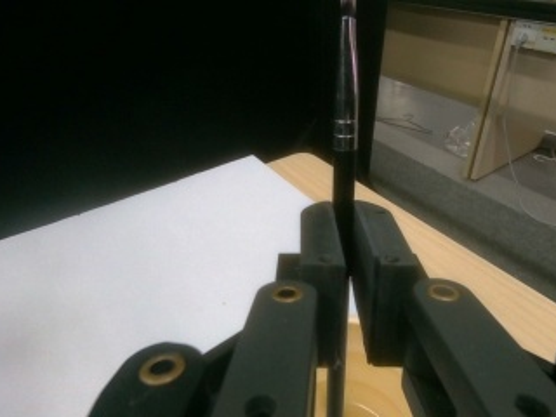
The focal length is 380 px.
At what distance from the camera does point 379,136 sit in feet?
6.655

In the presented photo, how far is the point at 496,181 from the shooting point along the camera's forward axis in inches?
63.22

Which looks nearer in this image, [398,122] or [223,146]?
[223,146]

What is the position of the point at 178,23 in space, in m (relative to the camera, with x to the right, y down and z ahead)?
(-0.175, -0.328, 0.681)

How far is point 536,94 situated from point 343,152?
155.3 cm

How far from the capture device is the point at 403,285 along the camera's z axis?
0.074 meters

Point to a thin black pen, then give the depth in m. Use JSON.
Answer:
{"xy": [341, 131], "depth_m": 0.088}

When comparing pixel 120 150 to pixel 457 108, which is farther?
pixel 457 108

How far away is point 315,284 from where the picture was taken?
77 millimetres

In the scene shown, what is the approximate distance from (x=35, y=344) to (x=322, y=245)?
0.344 metres

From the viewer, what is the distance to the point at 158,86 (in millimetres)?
695

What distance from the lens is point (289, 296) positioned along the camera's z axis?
7.1 cm

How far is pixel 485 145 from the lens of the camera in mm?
1528

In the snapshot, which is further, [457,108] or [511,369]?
[457,108]

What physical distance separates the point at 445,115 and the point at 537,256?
0.951 metres

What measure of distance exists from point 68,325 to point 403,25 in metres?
1.713

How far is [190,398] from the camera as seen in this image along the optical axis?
0.052m

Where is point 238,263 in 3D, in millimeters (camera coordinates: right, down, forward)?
(-39, 56, 393)
